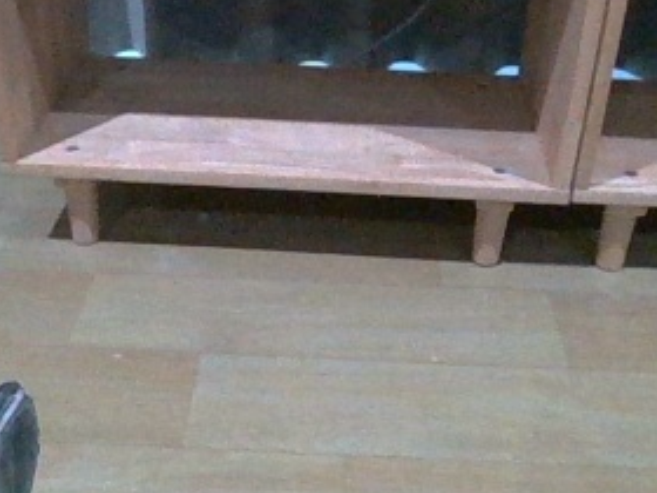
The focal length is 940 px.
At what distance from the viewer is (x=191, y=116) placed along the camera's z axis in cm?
109.0

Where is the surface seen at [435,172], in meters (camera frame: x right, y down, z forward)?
(0.112, -0.078, 0.989)

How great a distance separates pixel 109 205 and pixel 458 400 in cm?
50.9

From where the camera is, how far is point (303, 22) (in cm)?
119.7

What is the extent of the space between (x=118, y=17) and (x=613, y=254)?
26.44 inches

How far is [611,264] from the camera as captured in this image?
3.421 feet

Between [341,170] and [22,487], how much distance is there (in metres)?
0.898

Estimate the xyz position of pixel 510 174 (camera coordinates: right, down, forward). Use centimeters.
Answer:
(19.2, -7.6, 98.9)

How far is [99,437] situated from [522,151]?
1.756 feet

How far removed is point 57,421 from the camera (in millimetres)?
858

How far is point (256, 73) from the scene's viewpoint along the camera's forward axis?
1.177m

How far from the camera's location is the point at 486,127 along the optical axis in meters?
1.073

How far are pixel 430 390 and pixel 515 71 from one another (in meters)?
0.492

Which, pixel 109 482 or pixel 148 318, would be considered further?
pixel 148 318

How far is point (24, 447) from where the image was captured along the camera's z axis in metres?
0.099

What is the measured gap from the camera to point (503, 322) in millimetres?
994

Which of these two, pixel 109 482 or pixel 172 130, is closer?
pixel 109 482

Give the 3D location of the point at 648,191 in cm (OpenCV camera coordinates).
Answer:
(33.0, -5.7, 96.5)

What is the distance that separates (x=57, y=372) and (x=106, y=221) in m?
0.260

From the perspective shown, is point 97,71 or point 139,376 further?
point 97,71

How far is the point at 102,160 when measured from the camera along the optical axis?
3.273 ft
